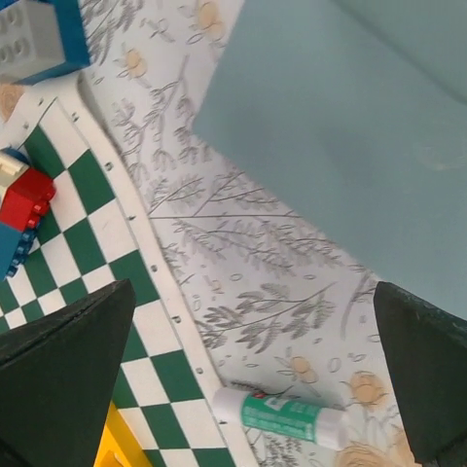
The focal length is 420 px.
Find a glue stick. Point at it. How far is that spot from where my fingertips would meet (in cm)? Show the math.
Where the fingertips would meet: at (250, 290), depth ~ 14.9 cm
Glue stick: at (287, 417), depth ~ 23.0 cm
Ahead = object depth - fingertip depth = 23.0 - 14.9 = 8.1 cm
Right of the fingertips ~ 1.9 cm
Down from the fingertips ~ 8.0 cm
Total distance = sqrt(ahead**2 + right**2 + down**2) = sqrt(8.1**2 + 1.9**2 + 8.0**2) = 11.5 cm
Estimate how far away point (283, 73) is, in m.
0.199
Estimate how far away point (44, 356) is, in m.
0.088
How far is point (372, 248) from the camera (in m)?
0.198
